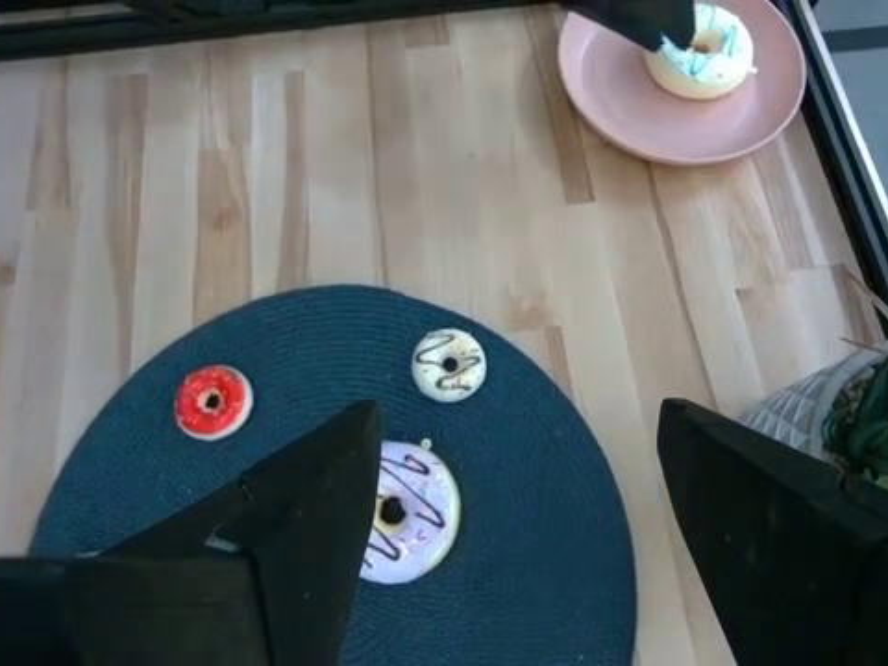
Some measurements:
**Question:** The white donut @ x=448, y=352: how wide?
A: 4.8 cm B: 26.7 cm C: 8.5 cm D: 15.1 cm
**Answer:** A

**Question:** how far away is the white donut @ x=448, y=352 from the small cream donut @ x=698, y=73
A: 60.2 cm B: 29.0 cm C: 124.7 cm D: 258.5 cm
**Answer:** B

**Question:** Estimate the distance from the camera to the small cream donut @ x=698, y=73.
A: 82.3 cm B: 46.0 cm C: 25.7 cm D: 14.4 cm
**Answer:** B

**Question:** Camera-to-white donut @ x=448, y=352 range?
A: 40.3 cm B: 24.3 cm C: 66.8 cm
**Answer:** A

